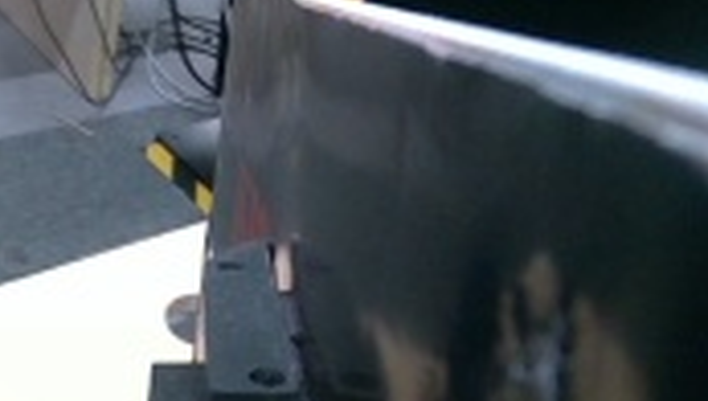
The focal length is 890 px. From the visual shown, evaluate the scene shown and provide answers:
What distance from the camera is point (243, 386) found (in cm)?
8.4

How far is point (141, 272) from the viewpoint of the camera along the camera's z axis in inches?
23.48

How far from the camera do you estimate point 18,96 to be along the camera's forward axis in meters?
1.807

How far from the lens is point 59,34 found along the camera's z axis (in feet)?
5.804

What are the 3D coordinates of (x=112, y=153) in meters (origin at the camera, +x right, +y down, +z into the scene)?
(-0.489, -0.096, 1.748)

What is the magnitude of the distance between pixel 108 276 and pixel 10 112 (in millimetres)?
1312

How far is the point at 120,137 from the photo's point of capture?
1801 mm

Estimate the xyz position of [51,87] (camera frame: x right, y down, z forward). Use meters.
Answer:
(-0.660, -0.247, 1.871)

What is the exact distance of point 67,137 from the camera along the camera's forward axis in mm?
1745

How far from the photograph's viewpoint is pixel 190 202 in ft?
5.552

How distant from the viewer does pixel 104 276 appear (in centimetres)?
58.3

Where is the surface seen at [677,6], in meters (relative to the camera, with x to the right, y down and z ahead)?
(0.443, -0.269, 1.356)

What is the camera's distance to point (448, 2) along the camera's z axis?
1701 millimetres
